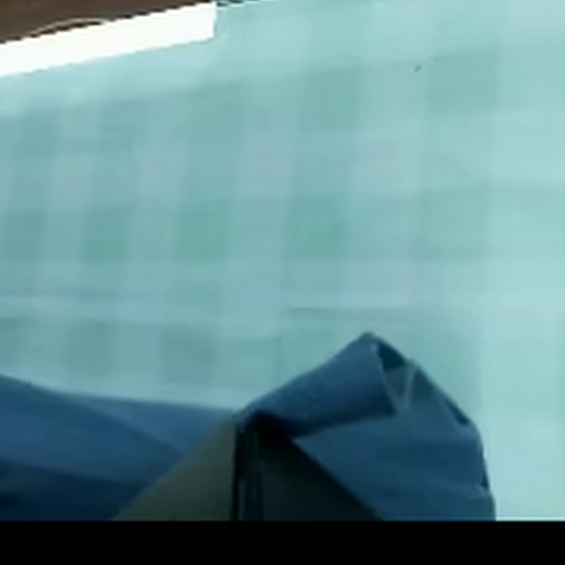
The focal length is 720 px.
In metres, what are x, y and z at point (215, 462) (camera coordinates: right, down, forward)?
(-0.015, 0.040, 0.156)

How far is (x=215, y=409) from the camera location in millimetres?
431

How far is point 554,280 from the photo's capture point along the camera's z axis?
365 mm

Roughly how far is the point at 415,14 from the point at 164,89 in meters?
0.17

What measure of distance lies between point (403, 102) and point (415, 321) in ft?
0.41

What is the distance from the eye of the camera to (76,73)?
0.52 m

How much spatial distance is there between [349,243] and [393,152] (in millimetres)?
57

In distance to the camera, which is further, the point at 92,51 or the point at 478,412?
the point at 92,51

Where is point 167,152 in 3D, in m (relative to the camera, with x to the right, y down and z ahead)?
(-0.076, -0.087, 0.475)

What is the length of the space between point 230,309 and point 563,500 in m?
0.21

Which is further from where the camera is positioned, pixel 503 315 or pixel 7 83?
pixel 7 83

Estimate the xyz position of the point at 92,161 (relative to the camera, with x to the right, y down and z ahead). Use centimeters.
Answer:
(-13.4, -8.5, 50.1)

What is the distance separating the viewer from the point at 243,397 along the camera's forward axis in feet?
1.40

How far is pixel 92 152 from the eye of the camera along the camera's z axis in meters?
0.50

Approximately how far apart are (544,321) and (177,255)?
22.2cm

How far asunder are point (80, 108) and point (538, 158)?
0.31 m

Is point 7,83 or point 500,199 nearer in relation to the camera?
point 500,199

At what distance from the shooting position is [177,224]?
0.46m

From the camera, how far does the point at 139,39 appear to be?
0.50m

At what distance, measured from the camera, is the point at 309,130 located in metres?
0.43

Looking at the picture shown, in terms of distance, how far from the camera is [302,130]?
1.432ft
